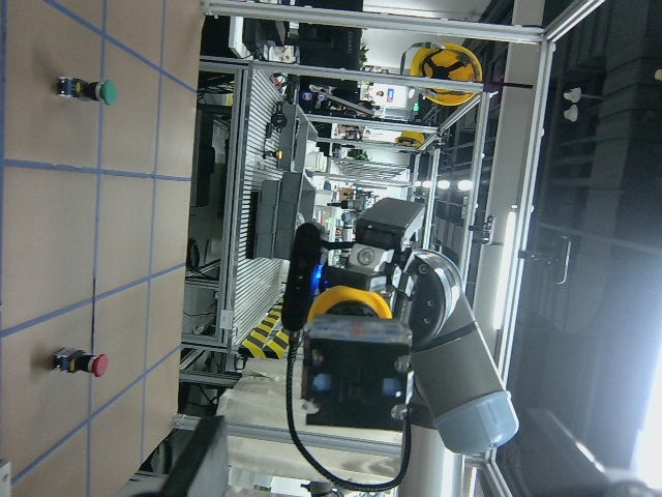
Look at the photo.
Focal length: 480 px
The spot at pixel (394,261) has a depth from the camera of 0.324 metres.
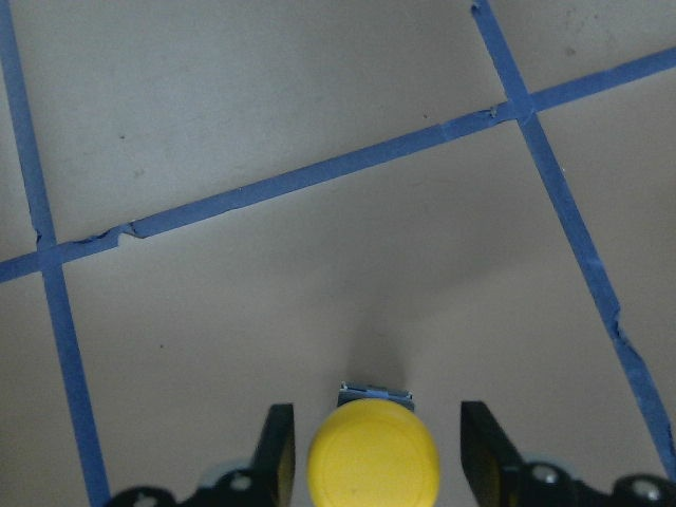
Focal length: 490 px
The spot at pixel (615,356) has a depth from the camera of 0.213 metres.
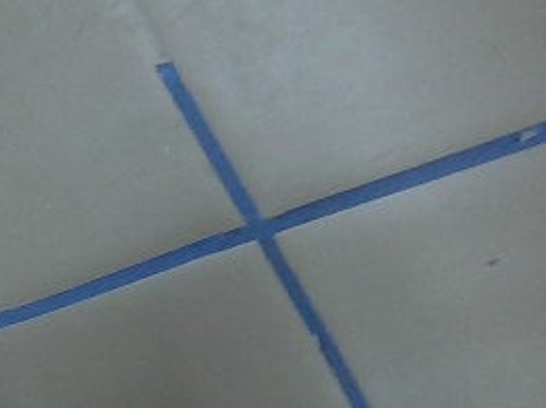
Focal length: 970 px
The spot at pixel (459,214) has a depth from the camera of 0.485 metres.
